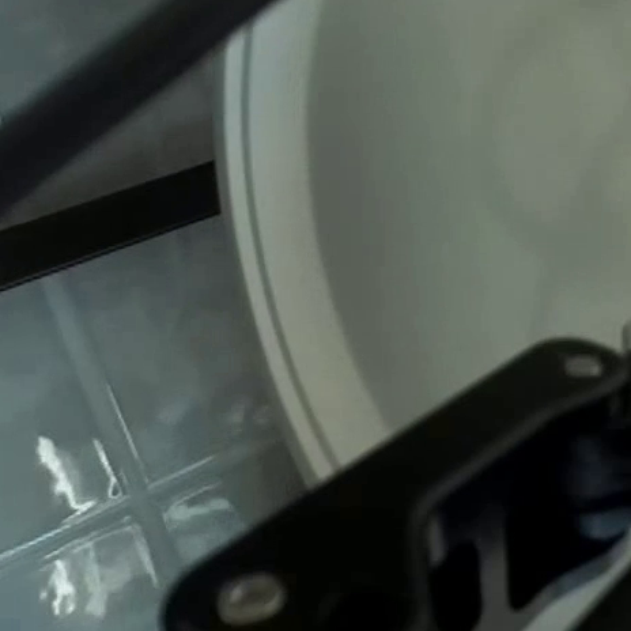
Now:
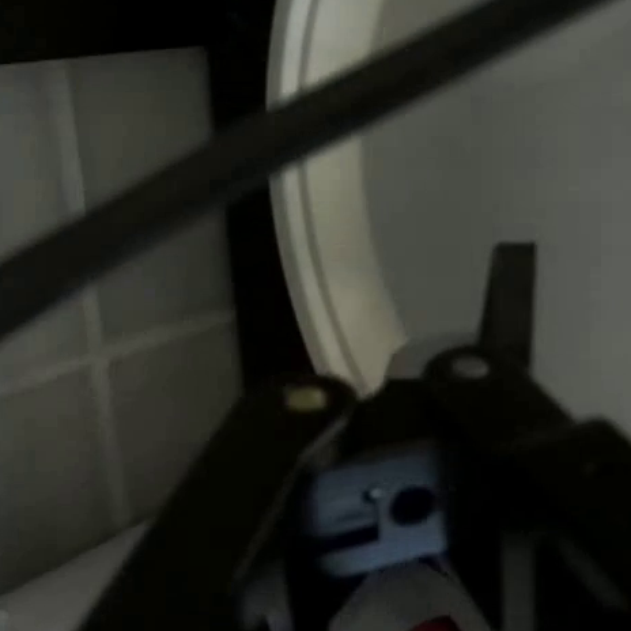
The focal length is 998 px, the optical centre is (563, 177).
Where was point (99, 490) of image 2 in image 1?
hidden
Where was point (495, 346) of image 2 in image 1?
on the gripper
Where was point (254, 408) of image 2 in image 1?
on the gripper
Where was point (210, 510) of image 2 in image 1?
on the gripper
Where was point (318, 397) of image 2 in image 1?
on the gripper
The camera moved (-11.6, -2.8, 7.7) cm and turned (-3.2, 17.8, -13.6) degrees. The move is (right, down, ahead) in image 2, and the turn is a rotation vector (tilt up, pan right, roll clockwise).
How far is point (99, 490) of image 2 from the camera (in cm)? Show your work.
Match in image 1: hidden, so can't triangulate
Estimated depth: about 42.1 cm
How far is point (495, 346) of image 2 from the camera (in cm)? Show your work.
Match in image 1: it moves with the camera, so can't triangulate
Estimated depth: about 12.7 cm
